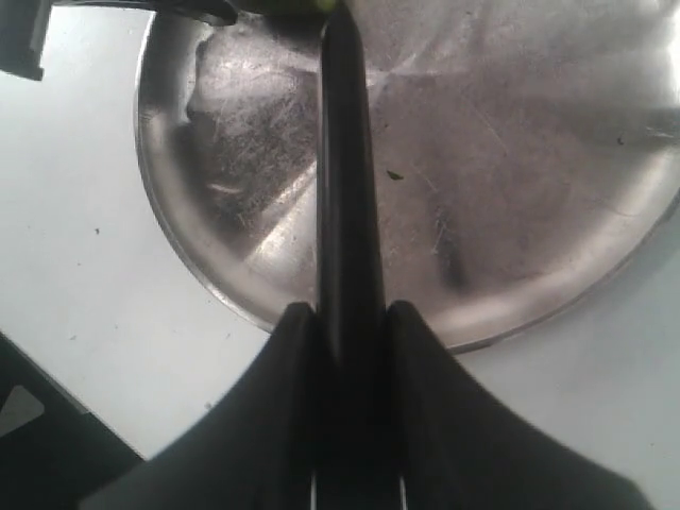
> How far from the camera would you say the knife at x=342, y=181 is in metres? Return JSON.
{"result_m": 0.119}
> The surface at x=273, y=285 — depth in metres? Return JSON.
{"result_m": 0.244}
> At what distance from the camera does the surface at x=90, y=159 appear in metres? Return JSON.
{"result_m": 0.321}
